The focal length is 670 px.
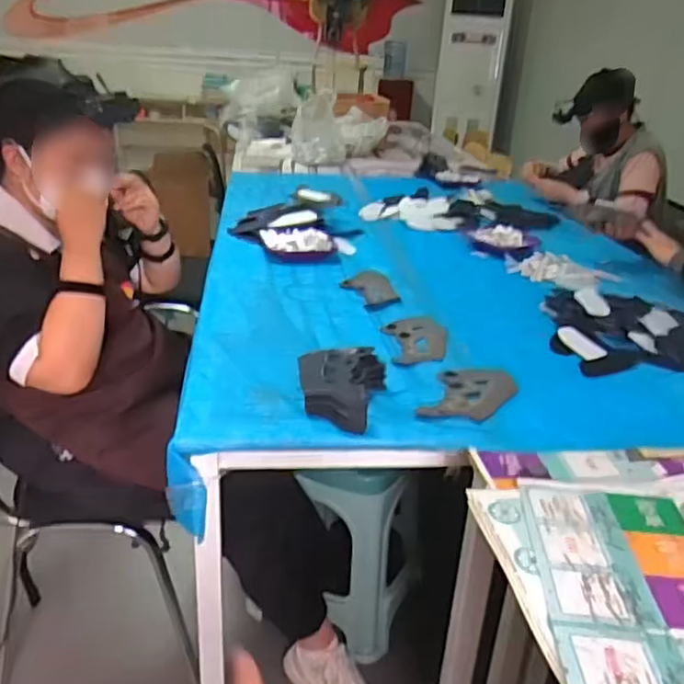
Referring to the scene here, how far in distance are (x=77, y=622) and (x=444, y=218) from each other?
4.477 feet

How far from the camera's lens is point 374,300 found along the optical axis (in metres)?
1.398

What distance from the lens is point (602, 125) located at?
6.578 feet

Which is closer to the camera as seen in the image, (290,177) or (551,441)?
(551,441)

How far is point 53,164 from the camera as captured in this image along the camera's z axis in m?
1.138

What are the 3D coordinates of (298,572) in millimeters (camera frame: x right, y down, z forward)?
(-83, 435, 1258)

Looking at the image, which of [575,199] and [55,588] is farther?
[575,199]

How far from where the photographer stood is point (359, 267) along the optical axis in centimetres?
154.8

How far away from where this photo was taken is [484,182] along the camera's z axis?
235.4 cm

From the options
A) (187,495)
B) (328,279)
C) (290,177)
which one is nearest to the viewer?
(187,495)

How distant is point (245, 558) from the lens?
4.297 feet

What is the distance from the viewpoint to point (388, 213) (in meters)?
1.932

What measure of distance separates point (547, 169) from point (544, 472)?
1564mm

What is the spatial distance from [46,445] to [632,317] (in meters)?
1.095

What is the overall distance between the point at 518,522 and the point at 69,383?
714 millimetres

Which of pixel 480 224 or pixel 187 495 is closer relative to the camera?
pixel 187 495

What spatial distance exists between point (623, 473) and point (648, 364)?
0.328 meters

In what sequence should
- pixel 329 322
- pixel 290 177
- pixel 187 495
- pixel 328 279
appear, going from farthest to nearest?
1. pixel 290 177
2. pixel 328 279
3. pixel 329 322
4. pixel 187 495

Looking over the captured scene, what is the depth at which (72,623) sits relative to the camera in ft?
5.020

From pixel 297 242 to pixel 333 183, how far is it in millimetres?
837

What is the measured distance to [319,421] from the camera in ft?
3.153

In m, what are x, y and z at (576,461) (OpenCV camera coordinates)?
(0.318, 0.161, 0.902)

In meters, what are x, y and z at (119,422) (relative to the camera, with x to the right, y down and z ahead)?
(-0.400, 0.144, 1.193)
